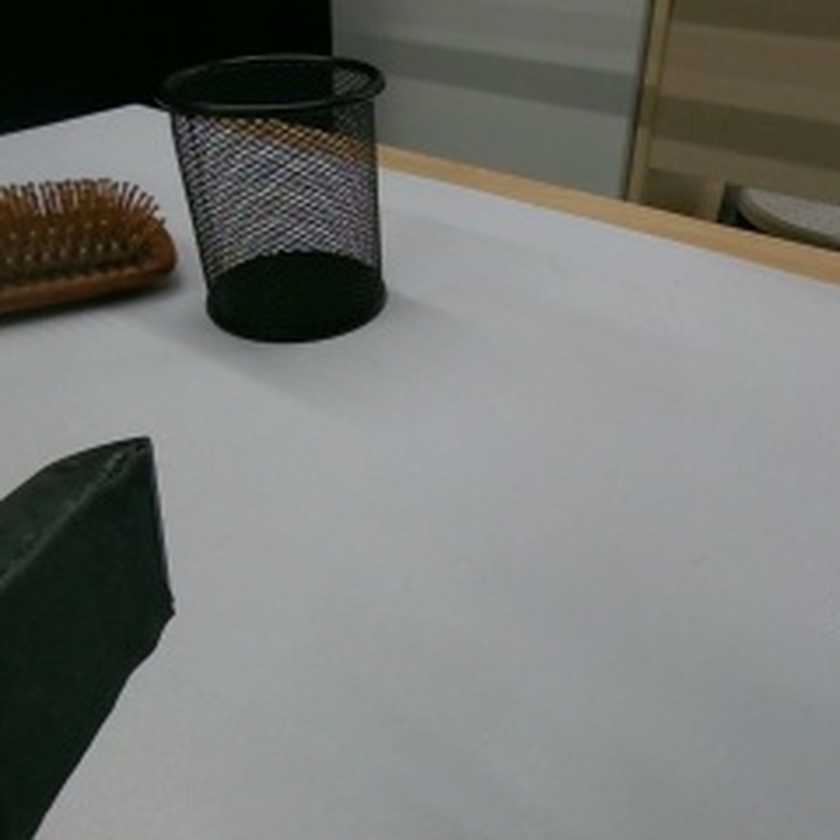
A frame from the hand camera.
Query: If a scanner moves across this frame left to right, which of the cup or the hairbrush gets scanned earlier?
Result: the hairbrush
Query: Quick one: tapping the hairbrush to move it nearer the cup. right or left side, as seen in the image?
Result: left
